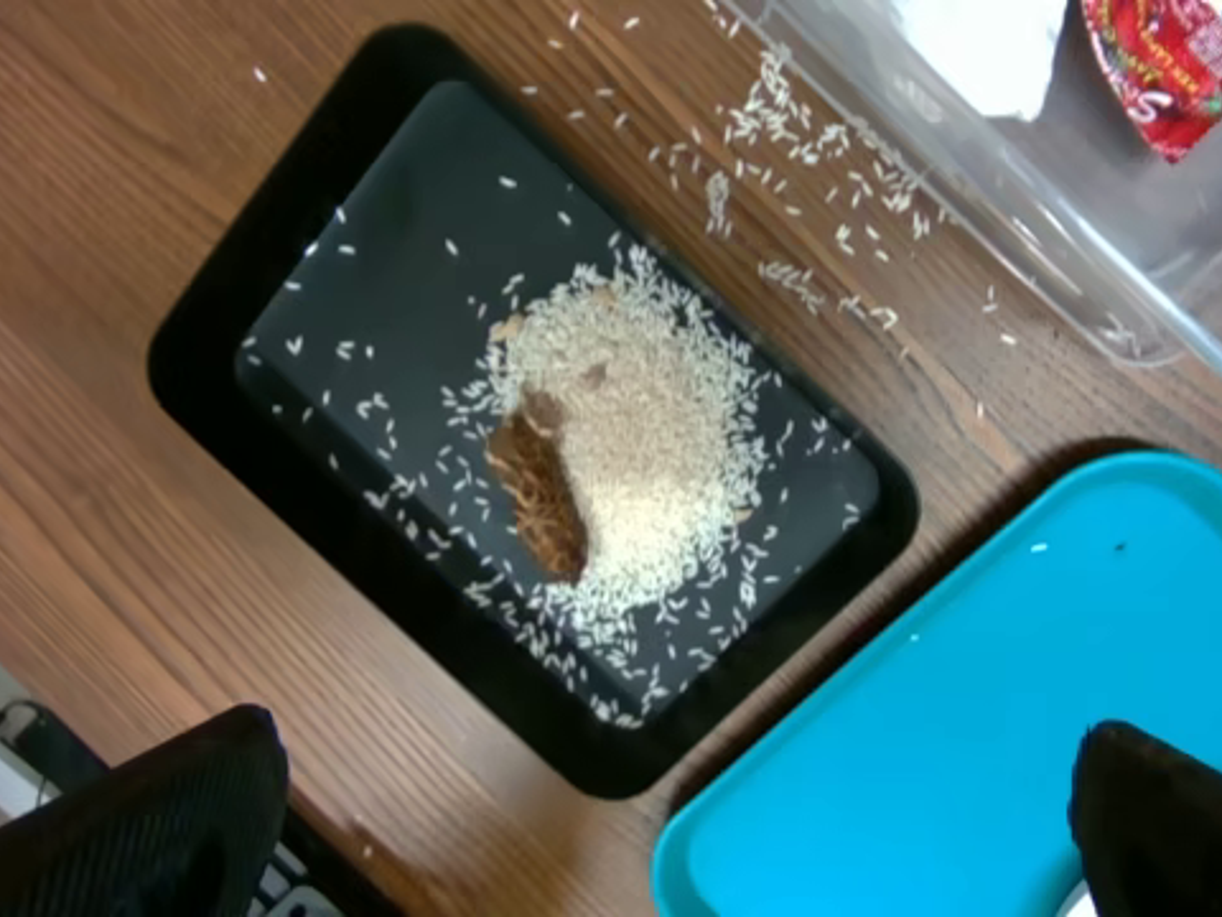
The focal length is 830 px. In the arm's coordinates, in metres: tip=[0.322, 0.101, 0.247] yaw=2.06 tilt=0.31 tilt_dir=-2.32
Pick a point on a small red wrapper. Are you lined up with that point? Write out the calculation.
Small red wrapper: pixel (1192, 52)
Where the gripper would land: (744, 448)
Error right in the picture ≈ 0.149 m
Error up in the picture ≈ 0.143 m
Picture right, in the arm's axes = (cos(yaw), sin(yaw)) = (cos(2.06), sin(2.06)) = (-0.470, 0.883)
Picture up, in the arm's axes = (-sin(yaw), cos(yaw)) = (-0.883, -0.470)
Move = error right × picture right + error up × picture up = 0.149 × (-0.470, 0.883) + 0.143 × (-0.883, -0.470) = (-0.196, 0.064) m
Goal = tip + move = (0.322, 0.101) + (-0.196, 0.064) = (0.126, 0.165) m
Length of the move = √((-0.196)² + 0.064²) = 0.206 m
Lined up (within 0.02 m)? 0.206 ≥ 0.02, so no
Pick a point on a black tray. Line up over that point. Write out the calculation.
Black tray: pixel (383, 166)
Where the gripper would land: (744, 448)
Error right in the picture ≈ -0.149 m
Error up in the picture ≈ 0.112 m
Picture right, in the arm's axes = (cos(yaw), sin(yaw)) = (cos(2.06), sin(2.06)) = (-0.470, 0.883)
Picture up, in the arm's axes = (-sin(yaw), cos(yaw)) = (-0.883, -0.470)
Move = error right × picture right + error up × picture up = -0.149 × (-0.470, 0.883) + 0.112 × (-0.883, -0.470) = (-0.029, -0.184) m
Goal = tip + move = (0.322, 0.101) + (-0.029, -0.184) = (0.293, -0.083) m
Length of the move = √((-0.029)² + (-0.184)²) = 0.186 m
Lined up already (within 0.02 m)? 0.186 ≥ 0.02, so no
